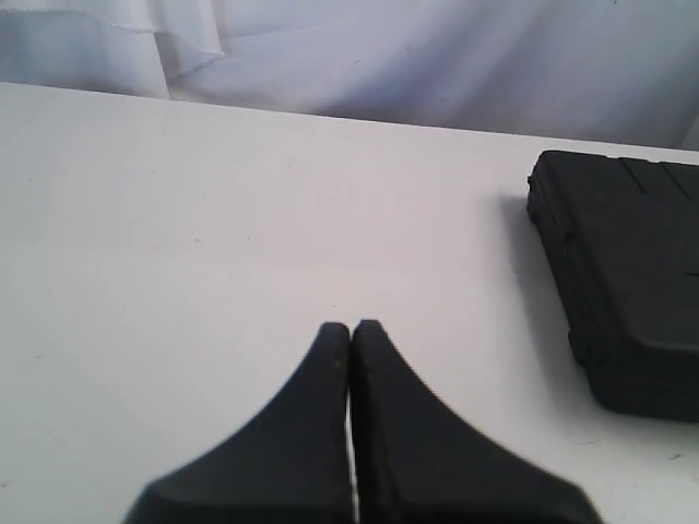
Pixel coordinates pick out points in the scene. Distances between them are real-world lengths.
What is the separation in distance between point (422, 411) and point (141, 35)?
0.803 m

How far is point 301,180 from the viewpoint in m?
0.547

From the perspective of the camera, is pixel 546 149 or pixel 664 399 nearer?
pixel 664 399

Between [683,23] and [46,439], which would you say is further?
[683,23]

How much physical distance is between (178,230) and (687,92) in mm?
768

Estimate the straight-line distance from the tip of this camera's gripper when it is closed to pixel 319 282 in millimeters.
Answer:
297

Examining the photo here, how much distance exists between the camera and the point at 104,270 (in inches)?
16.23

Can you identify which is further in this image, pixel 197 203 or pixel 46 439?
pixel 197 203

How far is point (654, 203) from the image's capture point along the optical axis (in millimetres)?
433

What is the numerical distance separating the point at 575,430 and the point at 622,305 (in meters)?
0.080

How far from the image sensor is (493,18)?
0.769 meters

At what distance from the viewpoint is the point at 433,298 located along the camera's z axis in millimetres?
407

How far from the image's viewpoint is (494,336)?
37.8 cm

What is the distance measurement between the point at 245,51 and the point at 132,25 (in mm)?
158

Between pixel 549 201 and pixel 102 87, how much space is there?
66.9 centimetres

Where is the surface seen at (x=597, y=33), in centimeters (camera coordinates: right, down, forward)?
(35.9, -29.3, 77.9)

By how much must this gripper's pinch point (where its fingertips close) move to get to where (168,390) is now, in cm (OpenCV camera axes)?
(-10.9, 6.0, 20.5)

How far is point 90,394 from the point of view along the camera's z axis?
32.0 centimetres

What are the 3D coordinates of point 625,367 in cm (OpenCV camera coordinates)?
(15.8, 7.4, 30.8)

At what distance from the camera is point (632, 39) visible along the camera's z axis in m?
0.781

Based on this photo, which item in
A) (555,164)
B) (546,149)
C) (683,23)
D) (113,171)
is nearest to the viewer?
(555,164)

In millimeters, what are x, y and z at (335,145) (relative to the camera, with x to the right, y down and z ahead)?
(-13, -106, 619)

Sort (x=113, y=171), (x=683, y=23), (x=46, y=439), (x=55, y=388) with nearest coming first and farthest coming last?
(x=46, y=439), (x=55, y=388), (x=113, y=171), (x=683, y=23)

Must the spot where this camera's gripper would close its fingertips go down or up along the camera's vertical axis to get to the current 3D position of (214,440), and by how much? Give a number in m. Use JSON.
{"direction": "down", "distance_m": 0.080}

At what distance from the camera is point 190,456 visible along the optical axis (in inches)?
11.43

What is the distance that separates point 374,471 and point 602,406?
314mm

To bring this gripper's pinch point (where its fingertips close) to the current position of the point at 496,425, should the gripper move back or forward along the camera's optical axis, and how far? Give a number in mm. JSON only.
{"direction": "forward", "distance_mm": 199}
